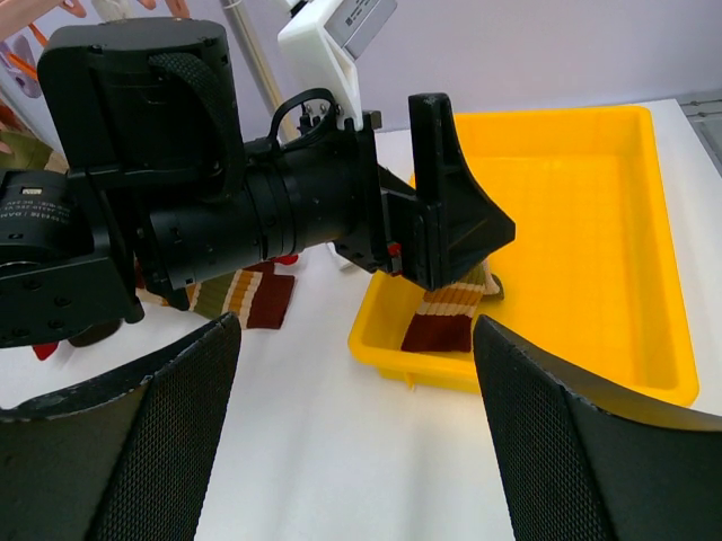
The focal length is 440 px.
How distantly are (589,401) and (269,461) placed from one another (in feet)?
1.159

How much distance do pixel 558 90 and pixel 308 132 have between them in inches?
21.06

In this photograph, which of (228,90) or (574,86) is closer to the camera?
(228,90)

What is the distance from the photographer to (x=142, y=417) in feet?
0.275

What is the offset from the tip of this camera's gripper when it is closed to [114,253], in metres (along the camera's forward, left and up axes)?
(0.040, 0.104, 0.025)

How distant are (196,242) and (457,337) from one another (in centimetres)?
26.7

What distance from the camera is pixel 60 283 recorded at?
18.2cm

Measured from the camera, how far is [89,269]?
183mm

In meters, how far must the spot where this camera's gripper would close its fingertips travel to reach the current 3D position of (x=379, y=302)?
0.253

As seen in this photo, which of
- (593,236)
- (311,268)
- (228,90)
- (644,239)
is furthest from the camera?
(311,268)

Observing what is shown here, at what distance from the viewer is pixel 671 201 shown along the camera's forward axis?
0.469 metres

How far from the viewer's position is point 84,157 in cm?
17.5

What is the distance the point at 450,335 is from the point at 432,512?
0.148 meters

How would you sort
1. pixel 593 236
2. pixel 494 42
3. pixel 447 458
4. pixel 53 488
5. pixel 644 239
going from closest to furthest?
pixel 53 488 < pixel 447 458 < pixel 644 239 < pixel 593 236 < pixel 494 42

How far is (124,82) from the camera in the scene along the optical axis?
0.161m

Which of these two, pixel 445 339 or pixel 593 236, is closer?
pixel 445 339

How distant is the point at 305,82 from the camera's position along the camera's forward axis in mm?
235

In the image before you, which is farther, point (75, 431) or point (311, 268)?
point (311, 268)

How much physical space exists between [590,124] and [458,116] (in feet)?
0.509

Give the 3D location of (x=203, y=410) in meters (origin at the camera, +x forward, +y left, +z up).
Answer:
(0.115, 0.042, -0.037)

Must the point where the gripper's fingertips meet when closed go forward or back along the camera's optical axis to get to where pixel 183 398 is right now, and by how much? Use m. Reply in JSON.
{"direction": "back", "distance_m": 0.048}

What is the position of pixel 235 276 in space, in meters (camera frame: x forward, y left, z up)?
(0.516, 0.149, -0.008)

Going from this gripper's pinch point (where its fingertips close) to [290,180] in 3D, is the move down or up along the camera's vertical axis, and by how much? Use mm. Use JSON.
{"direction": "up", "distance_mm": 64}

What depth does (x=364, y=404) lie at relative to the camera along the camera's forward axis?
0.394 m

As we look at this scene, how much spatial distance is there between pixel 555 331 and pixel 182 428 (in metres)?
0.366

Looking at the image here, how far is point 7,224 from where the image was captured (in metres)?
0.179

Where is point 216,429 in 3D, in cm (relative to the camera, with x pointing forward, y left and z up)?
(12.5, 4.2, -4.6)
